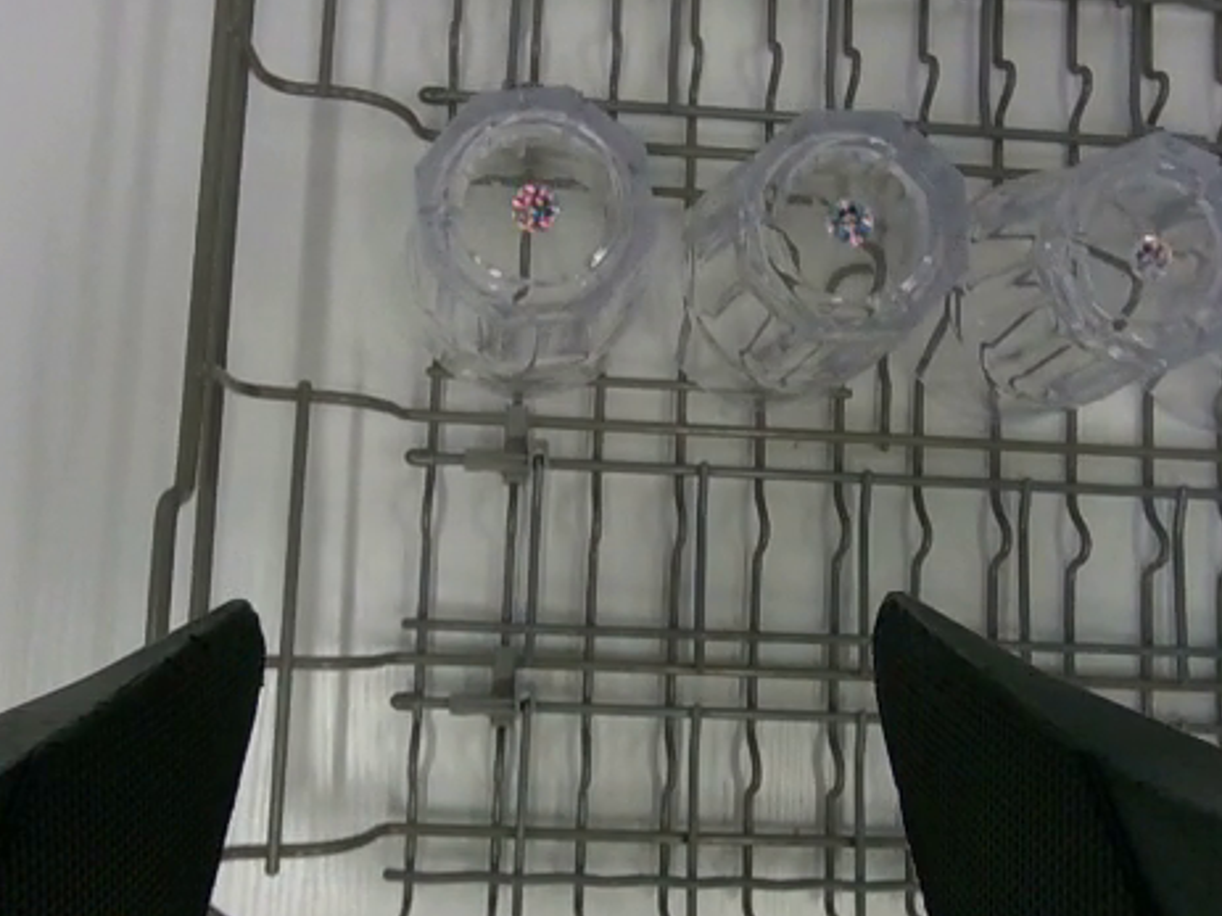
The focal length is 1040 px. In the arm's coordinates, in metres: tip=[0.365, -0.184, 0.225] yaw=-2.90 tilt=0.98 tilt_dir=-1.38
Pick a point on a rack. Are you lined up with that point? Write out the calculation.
Rack: pixel (650, 777)
Where the gripper would land if it went straight down: (527, 605)
Error right in the picture ~ 0.042 m
Error up in the picture ~ -0.059 m
Picture right, in the arm's axes = (cos(yaw), sin(yaw)) = (cos(-2.90), sin(-2.90)) = (-0.971, -0.239)
Picture up, in the arm's axes = (-sin(yaw), cos(yaw)) = (0.239, -0.971)
Move = error right * picture right + error up * picture up = 0.042 * (-0.971, -0.239) + (-0.059) * (0.239, -0.971) = (-0.055, 0.047) m
New position = tip + move = (0.365, -0.184) + (-0.055, 0.047) = (0.310, -0.137) m
Distance to move = sqrt((-0.055)**2 + 0.047**2) = 0.072 m
Lined up (within 0.02 m)? 0.072 >= 0.02, so no
